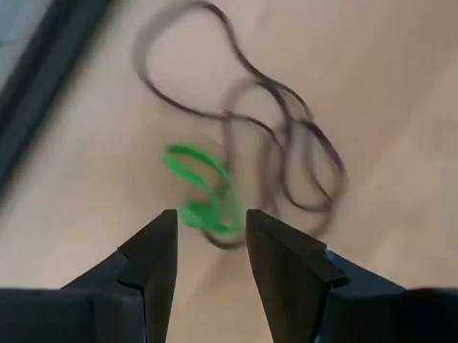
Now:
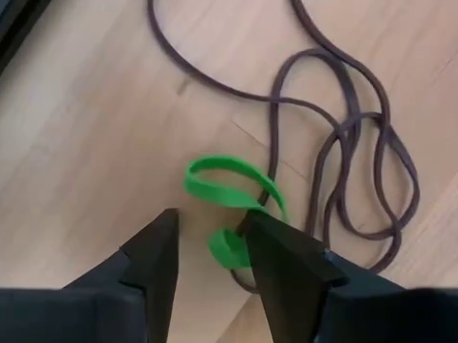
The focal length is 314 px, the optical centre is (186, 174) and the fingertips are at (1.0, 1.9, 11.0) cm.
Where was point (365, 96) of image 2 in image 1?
[295, 108]
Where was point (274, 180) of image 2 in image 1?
[231, 168]
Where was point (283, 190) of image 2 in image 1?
[239, 176]
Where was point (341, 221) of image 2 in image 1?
[288, 199]
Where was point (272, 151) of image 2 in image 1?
[227, 149]
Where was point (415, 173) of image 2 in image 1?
[341, 163]
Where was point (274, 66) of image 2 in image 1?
[224, 94]
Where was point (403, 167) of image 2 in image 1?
[331, 159]
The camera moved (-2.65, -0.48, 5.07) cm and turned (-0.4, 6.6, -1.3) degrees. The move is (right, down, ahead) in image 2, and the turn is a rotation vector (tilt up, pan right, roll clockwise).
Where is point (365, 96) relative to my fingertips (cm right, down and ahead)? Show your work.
In image 1: (295, 108)
Lens distortion: small
Corrected for the turn = (295, 108) rotated by (0.4, -6.6, 1.3) degrees = (257, 110)
Disparity in x = 257 - 365 = -108 px
Pixels from centre = 257 - 186 = 71 px
Depth = (focal length * move right - pixels from centre * move ahead) / disparity = (314 * (-2.65) - 71 * 5.07) / (-108) = (-832.1 - 359.97) / (-108) = -1192.07 / (-108) = 11.0 cm
Right of the camera = (x - centre x) * depth / focal length = (365 - 186) * 11.0 / 314 = 6.3 cm
Down from the camera = (y - centre y) * depth / focal length = (96 - 174) * 11.0 / 314 = -2.7 cm
Offset = (right, down, depth) - fingertips = (6.3, -2.7, 11.0) - (1.0, 1.9, 11.0) = (5.3, -4.6, 0.0) cm
Between the fingers? no
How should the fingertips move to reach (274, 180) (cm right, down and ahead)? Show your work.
In image 1: (231, 168)
Lens distortion: small
Corrected for the turn = (231, 168) rotated by (0.4, -6.6, 1.3) degrees = (195, 166)
Disparity in x = 195 - 274 = -79 px
Pixels from centre = 195 - 186 = 9 px
Depth = (focal length * move right - pixels from centre * move ahead) / disparity = (314 * (-2.65) - 9 * 5.07) / (-79) = (-832.1 - 45.63) / (-79) = -877.73 / (-79) = 11.1 cm
Right of the camera = (x - centre x) * depth / focal length = (274 - 186) * 11.1 / 314 = 3.1 cm
Down from the camera = (y - centre y) * depth / focal length = (180 - 174) * 11.1 / 314 = 0.2 cm
Offset = (right, down, depth) - fingertips = (3.1, 0.2, 11.1) - (1.0, 1.9, 11.0) = (2.1, -1.7, 0.1) cm
Between the fingers? maybe
